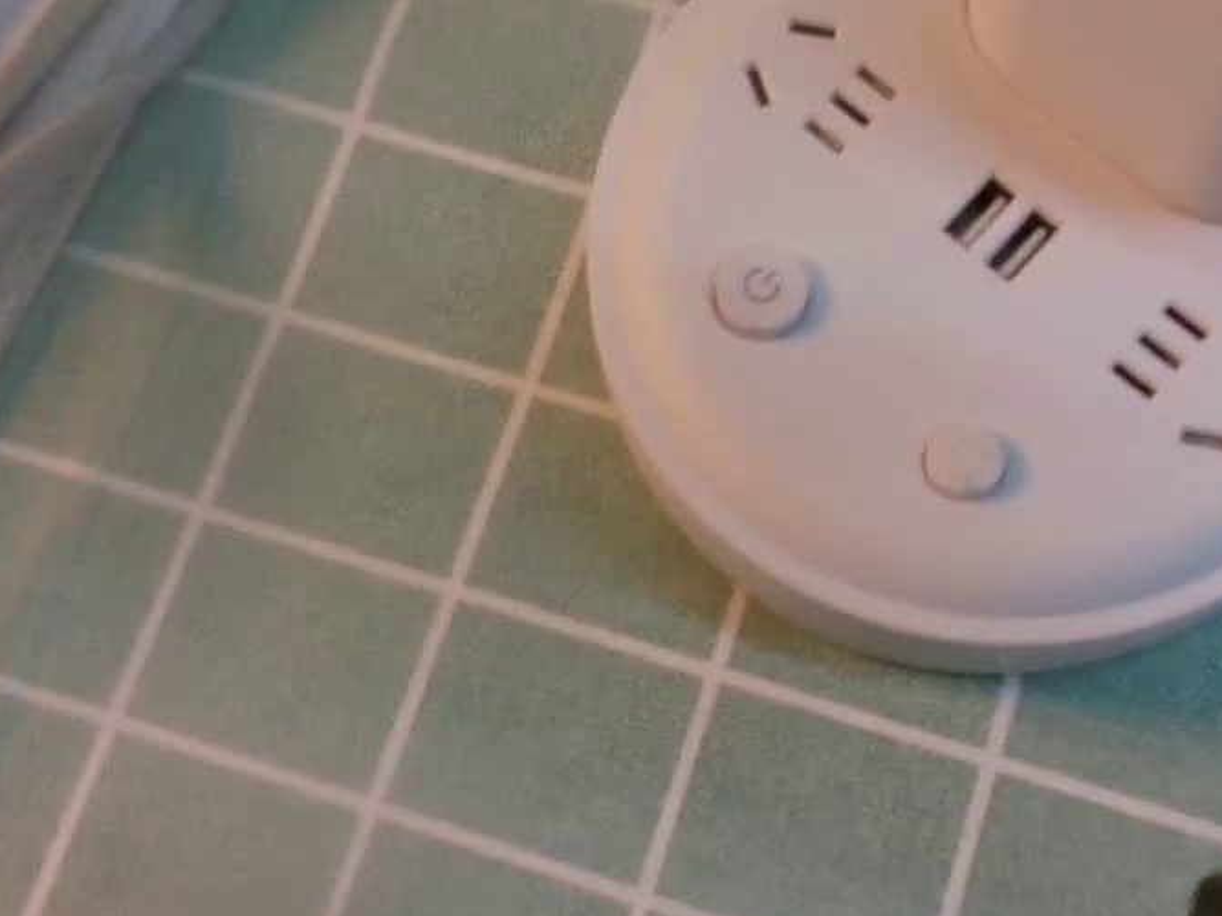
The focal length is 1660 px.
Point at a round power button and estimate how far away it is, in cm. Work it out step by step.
Pixel: (759, 272)
Edge pixels: (713, 292), (812, 292)
Size in the image = 812 - 713 = 99 px
Actual size ~ 1.5 cm
Distance = focal length * actual size / size in the image = 1660 * 1.5 / 99 = 25.2 cm
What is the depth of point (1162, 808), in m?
0.266
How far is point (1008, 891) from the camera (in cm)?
26.5
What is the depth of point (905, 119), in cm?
26.8
